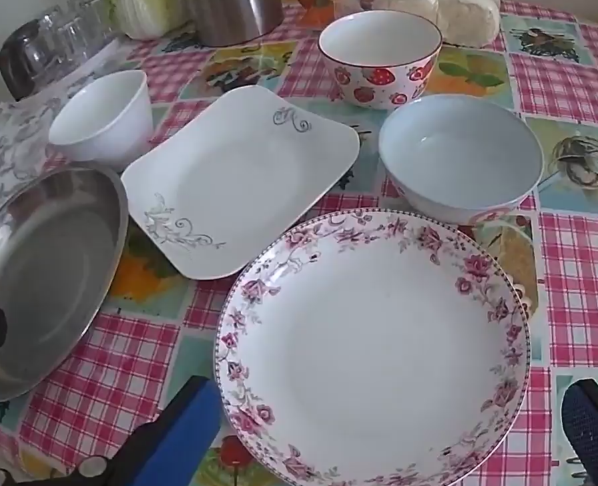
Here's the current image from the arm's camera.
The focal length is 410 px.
Comparing pixel [506, 293] and pixel [53, 237], the more distant object is pixel [53, 237].
Between pixel [368, 459] and pixel [401, 183], the nearer to the camera turns out to be pixel [368, 459].
In this image, the depth of pixel [111, 240] is roughly 333 millimetres.
The camera sees pixel [422, 53] at a depth of 348 millimetres.
From the lens, pixel [592, 73] is about 362 millimetres away.
